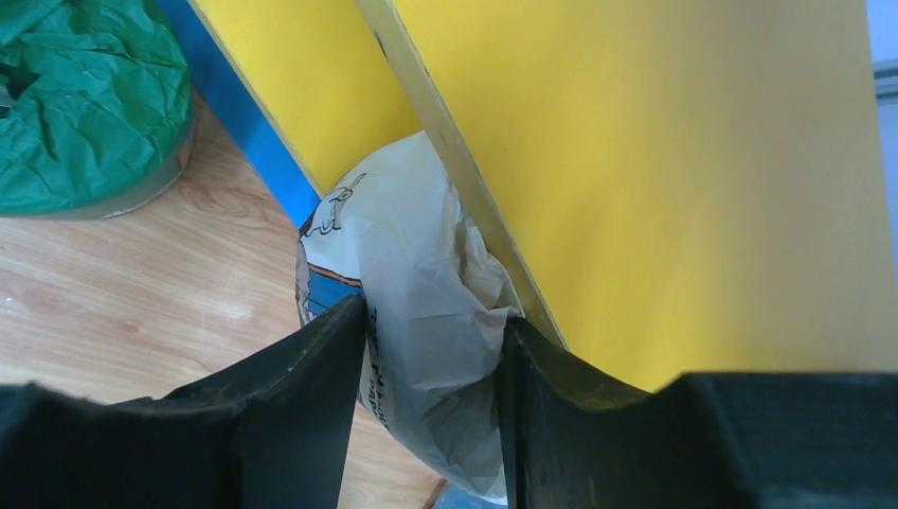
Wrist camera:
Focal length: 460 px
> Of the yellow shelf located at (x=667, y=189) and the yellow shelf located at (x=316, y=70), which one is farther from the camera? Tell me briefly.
The yellow shelf located at (x=316, y=70) lies farther out.
